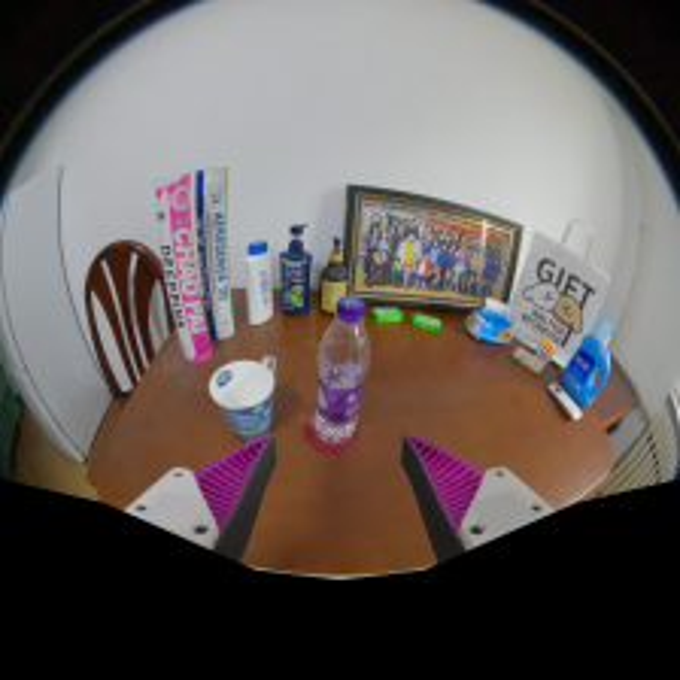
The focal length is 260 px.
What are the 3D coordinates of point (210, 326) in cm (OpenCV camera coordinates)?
(-30.8, -2.9, 57.1)

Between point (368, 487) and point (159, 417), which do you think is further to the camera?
point (159, 417)

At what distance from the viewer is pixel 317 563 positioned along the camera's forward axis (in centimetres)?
23.9

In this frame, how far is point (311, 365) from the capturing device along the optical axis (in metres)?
0.55

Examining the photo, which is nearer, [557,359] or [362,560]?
[362,560]

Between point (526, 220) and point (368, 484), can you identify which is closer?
point (368, 484)

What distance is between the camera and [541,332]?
654mm

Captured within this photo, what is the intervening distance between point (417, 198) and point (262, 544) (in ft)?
2.74

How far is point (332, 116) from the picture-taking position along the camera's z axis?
1.775 ft

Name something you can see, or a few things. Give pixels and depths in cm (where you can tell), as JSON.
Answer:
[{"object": "blue bottle", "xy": [590, 365]}, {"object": "GIFT card", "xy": [560, 302], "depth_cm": 57.8}, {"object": "round wooden table", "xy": [335, 502], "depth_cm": 31.9}, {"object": "wooden chair", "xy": [122, 305], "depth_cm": 63.2}, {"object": "clear plastic bottle", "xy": [341, 377]}, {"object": "tissue pack", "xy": [490, 320], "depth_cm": 67.4}]

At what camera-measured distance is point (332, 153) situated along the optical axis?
24.02 inches

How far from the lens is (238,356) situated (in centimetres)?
54.9

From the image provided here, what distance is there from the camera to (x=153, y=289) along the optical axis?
66.2 cm

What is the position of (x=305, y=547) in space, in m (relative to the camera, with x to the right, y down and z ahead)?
(-0.047, 0.269, 0.257)

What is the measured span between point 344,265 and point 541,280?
1.997 feet

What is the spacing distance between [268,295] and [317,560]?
58.0cm

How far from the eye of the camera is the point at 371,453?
39.3 cm

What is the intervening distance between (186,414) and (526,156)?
1266 mm
